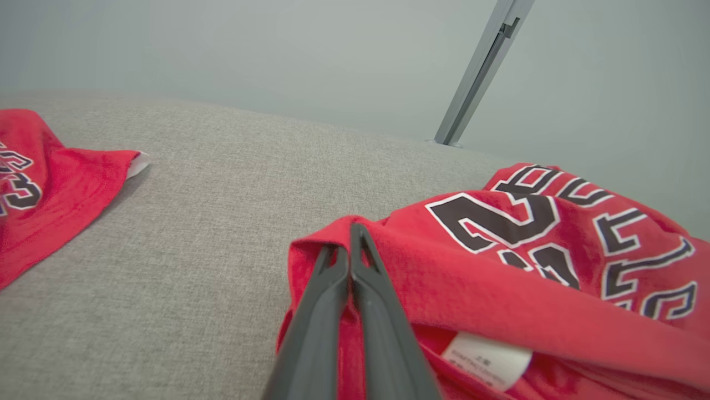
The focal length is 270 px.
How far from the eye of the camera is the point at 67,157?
0.564ft

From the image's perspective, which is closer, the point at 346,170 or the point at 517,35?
the point at 346,170

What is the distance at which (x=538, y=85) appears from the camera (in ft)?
1.87

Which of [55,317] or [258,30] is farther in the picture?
[258,30]

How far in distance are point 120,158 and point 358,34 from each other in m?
0.46

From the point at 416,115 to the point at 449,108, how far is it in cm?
7.1

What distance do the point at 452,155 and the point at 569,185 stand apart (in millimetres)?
155

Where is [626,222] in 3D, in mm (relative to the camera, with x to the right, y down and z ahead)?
(168, 7, 162)

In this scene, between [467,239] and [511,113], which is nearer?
[467,239]

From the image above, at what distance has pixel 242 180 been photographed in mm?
200

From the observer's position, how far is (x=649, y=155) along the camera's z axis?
2.272 feet

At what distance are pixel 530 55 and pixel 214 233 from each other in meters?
0.65

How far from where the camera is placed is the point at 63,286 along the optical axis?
12.0cm

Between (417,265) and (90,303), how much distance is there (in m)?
0.15

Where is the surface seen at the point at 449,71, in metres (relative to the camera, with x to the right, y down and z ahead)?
(0.186, -0.280, 0.539)

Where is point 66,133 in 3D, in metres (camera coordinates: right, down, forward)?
(-0.234, -0.063, 0.207)

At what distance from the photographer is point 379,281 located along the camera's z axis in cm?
7.4

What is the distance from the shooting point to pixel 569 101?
595mm

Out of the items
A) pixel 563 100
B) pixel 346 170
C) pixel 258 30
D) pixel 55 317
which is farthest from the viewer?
pixel 563 100

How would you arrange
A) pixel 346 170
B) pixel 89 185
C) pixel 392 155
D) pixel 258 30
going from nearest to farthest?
pixel 89 185
pixel 346 170
pixel 392 155
pixel 258 30

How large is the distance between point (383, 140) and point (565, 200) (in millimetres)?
192

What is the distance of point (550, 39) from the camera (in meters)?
0.51

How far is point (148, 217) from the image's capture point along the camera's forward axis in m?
0.16
